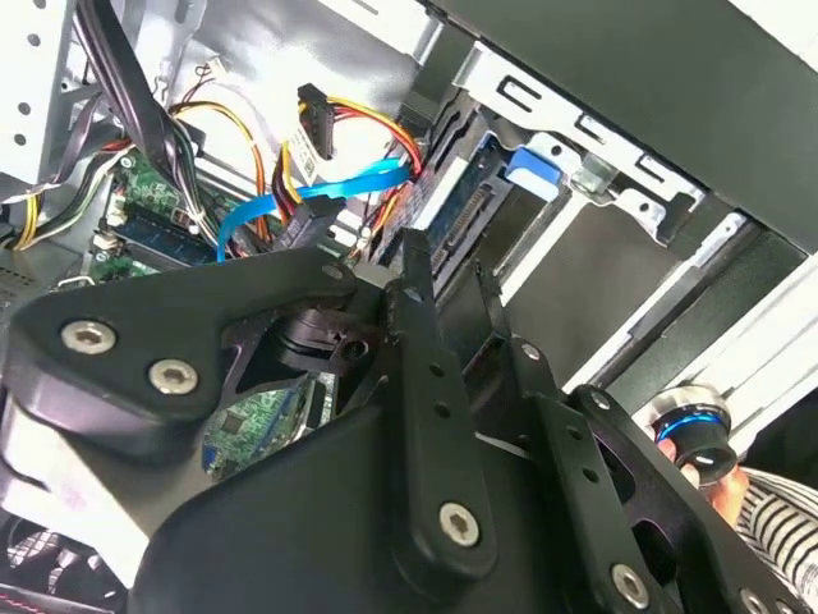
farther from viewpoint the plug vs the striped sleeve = the striped sleeve
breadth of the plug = 0.012m
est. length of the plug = 0.023m
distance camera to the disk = 0.170m
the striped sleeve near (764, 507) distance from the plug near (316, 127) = 0.773m
